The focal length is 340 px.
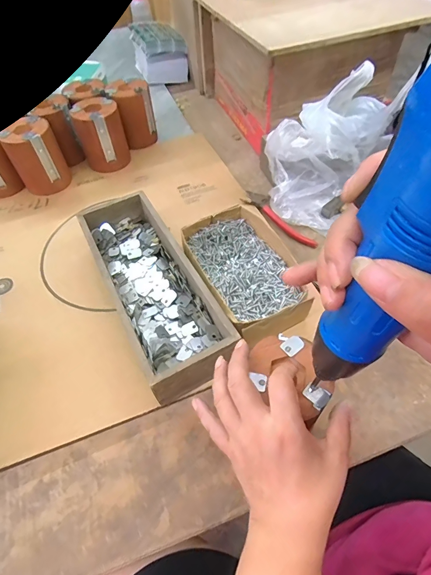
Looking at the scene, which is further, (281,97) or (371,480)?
(281,97)

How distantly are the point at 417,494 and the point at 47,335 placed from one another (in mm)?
473

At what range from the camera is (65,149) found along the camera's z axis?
1.962ft

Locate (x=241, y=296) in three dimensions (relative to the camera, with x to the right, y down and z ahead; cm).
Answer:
(3.2, 1.1, 41.3)

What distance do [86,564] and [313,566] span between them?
207mm

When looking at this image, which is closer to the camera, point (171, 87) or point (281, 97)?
point (281, 97)

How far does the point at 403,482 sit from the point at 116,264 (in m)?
0.434

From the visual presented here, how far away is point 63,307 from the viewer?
450mm

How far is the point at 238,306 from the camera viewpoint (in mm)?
399

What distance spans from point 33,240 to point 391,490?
1.916 feet

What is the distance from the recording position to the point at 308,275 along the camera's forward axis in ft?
0.623

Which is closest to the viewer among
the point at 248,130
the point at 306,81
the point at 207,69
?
the point at 306,81

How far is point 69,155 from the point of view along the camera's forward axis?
613 millimetres

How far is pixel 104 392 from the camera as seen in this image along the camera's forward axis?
1.272 feet

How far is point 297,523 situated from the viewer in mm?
216

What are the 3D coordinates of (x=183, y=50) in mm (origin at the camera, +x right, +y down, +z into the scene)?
(-74, -553, 795)

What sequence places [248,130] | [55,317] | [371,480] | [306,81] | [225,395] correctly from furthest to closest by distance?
1. [248,130]
2. [306,81]
3. [55,317]
4. [371,480]
5. [225,395]

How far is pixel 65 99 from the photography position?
58.9 centimetres

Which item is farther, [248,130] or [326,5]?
[248,130]

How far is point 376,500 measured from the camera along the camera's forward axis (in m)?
0.383

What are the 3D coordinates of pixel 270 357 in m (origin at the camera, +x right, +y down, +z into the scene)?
(0.050, 0.062, 0.304)

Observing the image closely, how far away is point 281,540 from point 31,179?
60.5 centimetres

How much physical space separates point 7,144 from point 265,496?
57.8 cm
